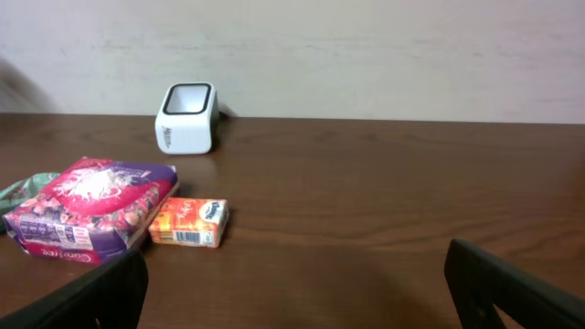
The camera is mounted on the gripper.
| gripper lateral delta to the green packet @ (23, 190) | 319 millimeters left |
| end effector tip to the bar wrapper @ (189, 220) distance | 236 millimeters |
| the green packet @ (23, 190) depth | 349 millimeters |
